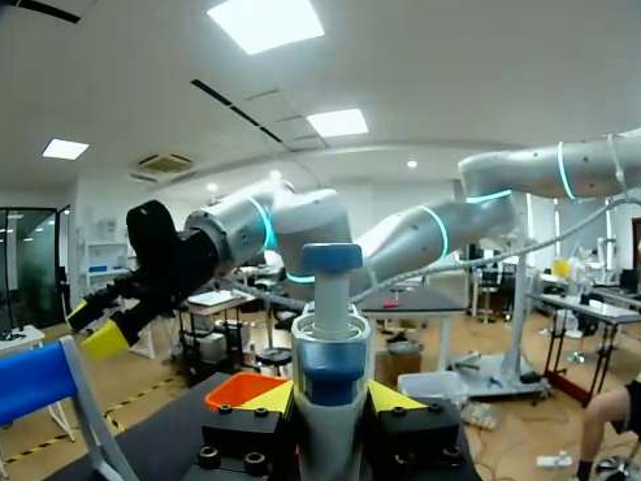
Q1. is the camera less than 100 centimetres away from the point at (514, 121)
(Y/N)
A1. N

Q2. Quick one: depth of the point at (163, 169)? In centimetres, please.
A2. 390.9

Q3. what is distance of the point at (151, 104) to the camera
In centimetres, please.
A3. 208.0

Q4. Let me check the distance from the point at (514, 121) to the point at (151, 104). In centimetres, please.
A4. 380.7

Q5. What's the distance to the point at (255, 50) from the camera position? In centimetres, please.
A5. 162.2

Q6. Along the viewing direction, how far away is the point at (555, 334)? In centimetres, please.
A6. 163.6

